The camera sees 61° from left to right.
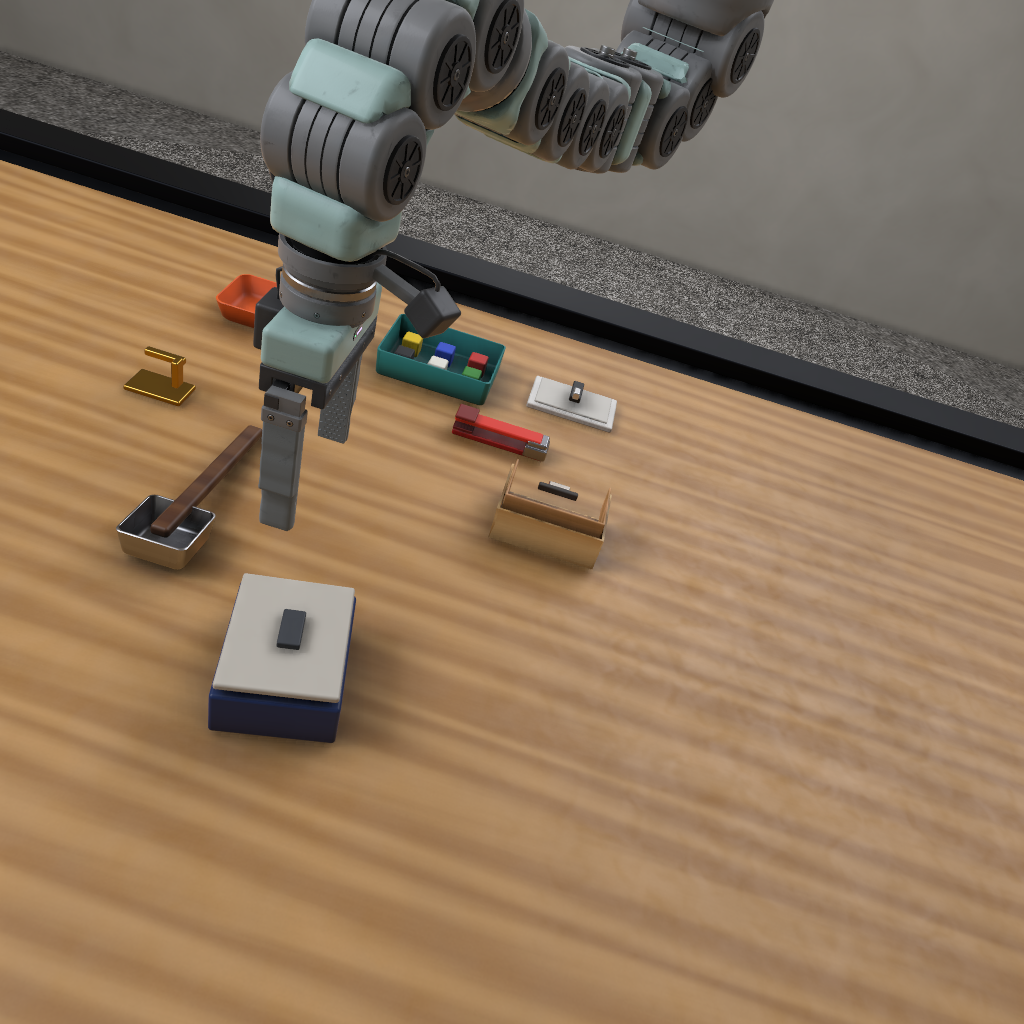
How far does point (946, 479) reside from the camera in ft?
4.99

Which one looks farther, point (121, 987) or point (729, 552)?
point (729, 552)

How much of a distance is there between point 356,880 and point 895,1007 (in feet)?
1.62

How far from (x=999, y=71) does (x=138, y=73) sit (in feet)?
12.44

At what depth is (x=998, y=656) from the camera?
1.19 metres

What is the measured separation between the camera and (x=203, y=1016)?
0.65m

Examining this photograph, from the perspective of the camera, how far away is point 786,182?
389.7 centimetres

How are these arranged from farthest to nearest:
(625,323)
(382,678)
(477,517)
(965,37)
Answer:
(965,37), (625,323), (477,517), (382,678)

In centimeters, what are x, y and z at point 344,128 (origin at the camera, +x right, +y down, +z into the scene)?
(-9.6, -21.9, 49.9)

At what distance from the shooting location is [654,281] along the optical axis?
13.057ft

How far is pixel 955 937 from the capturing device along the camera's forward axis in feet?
2.79

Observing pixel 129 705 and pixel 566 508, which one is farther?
pixel 566 508

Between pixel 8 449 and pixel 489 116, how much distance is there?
0.74 meters

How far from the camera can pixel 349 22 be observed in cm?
50.3

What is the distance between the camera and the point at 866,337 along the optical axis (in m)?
4.07

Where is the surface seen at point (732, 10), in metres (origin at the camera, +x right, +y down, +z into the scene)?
(0.242, -0.550, 0.960)

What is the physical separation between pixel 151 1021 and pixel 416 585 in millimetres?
509

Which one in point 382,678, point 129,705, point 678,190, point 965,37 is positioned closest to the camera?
point 129,705

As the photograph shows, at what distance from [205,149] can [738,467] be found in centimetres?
342.5

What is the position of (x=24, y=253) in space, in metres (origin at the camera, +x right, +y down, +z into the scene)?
(-0.765, -0.406, 1.374)

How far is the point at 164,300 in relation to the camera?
1.37m

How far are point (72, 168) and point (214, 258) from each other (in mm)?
376
